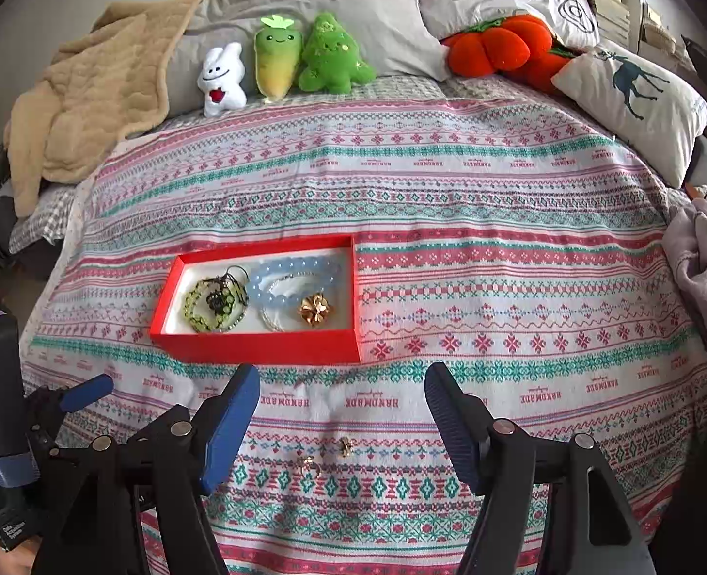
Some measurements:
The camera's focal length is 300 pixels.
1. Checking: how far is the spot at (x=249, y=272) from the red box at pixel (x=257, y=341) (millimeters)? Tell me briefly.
It comes to 79 mm.
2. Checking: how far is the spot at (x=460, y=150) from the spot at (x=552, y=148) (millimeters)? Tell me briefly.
It comes to 152 mm.
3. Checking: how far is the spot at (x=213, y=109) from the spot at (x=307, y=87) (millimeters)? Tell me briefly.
It comes to 237 mm.
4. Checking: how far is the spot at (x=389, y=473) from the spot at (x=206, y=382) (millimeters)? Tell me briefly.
It comes to 179 mm.
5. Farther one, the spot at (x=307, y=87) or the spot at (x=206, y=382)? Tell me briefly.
The spot at (x=307, y=87) is further.
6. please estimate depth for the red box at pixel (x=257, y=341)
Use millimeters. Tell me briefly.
The camera is 214 mm from the red box at pixel (x=257, y=341).
